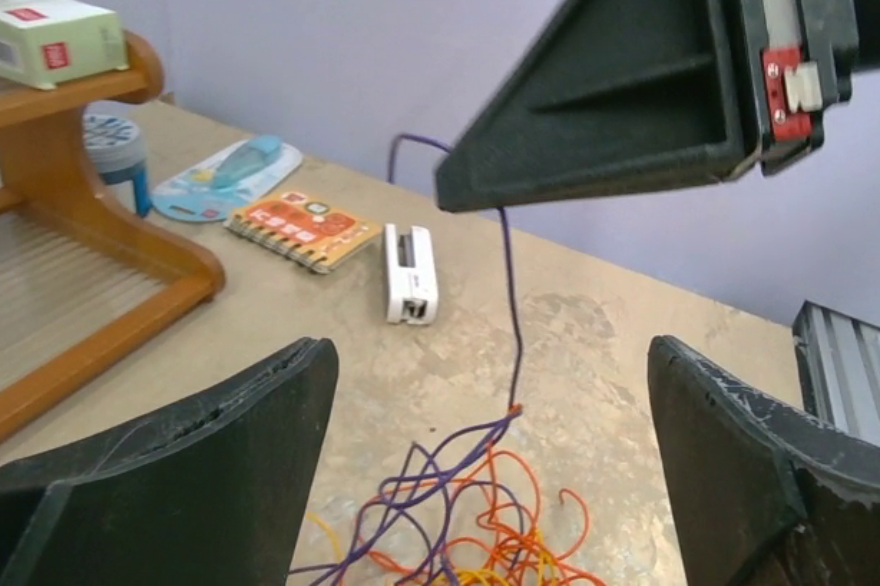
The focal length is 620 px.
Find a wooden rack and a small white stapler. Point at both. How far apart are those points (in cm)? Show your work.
Wooden rack: at (49, 207), depth ≈ 44.7 cm
Small white stapler: at (412, 288), depth ≈ 46.0 cm
Gap across the image ≈ 27.1 cm
Depth gap = 46.0 - 44.7 = 1.3 cm
Straight-line distance = √(gap across the image² + depth gap²) = √(27.1² + 1.3²) = 27.1 cm
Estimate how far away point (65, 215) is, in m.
0.445
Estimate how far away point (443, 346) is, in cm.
45.9
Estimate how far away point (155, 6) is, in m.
0.640
